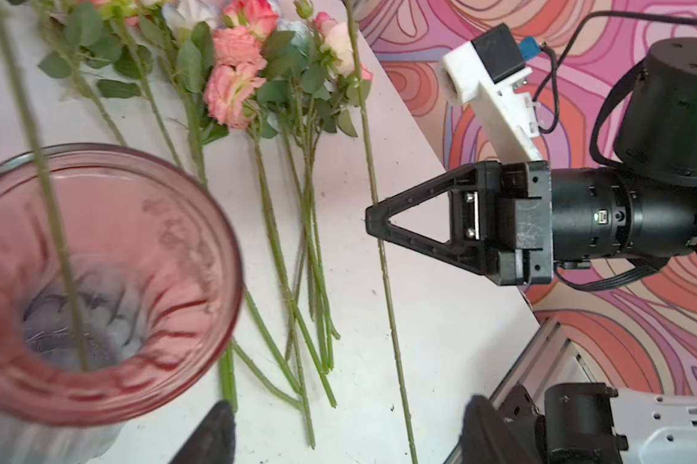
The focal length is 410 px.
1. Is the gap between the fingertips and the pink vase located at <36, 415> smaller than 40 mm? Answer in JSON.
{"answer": false}
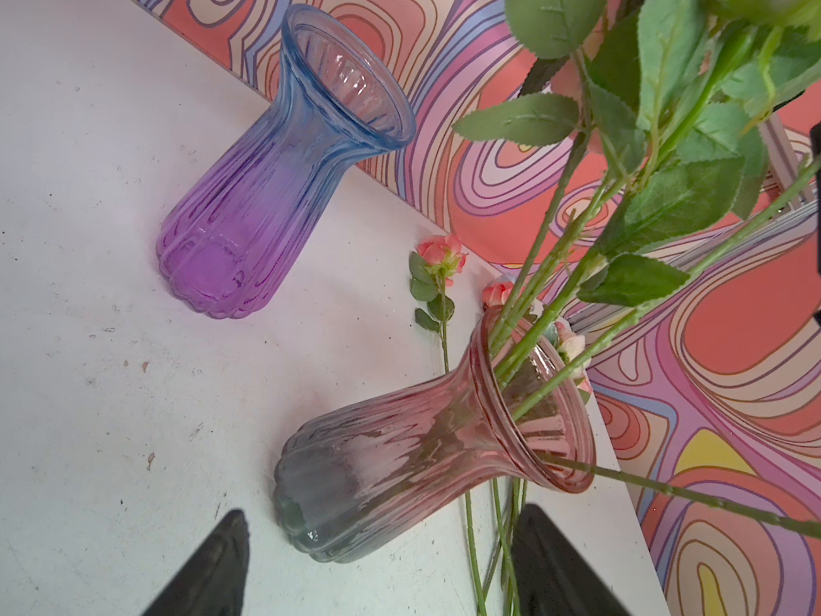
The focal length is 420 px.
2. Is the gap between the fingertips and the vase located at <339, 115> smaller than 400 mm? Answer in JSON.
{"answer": true}
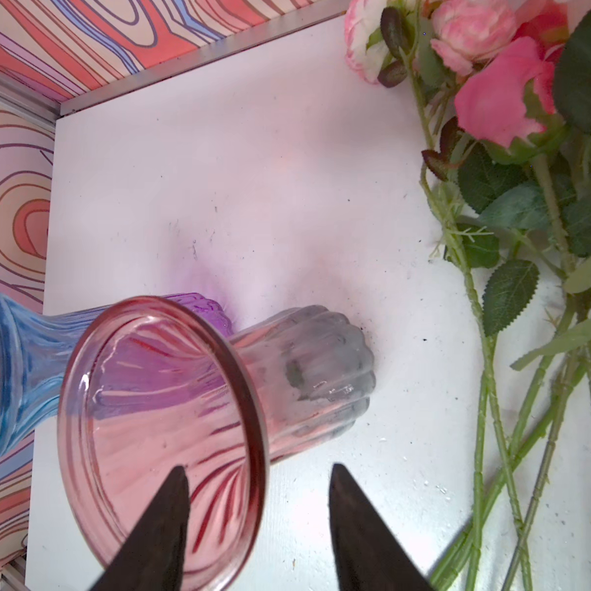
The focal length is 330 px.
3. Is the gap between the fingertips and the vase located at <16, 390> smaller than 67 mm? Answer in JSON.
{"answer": false}
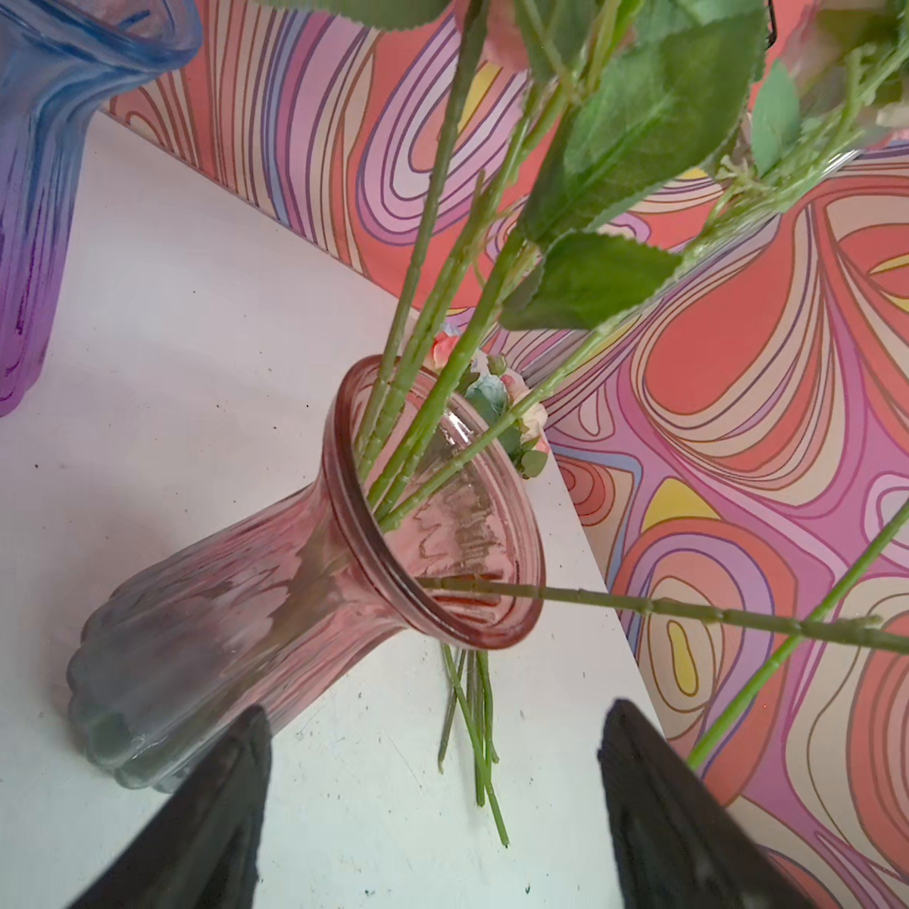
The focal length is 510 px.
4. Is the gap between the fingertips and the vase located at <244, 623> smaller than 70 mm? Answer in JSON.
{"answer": false}
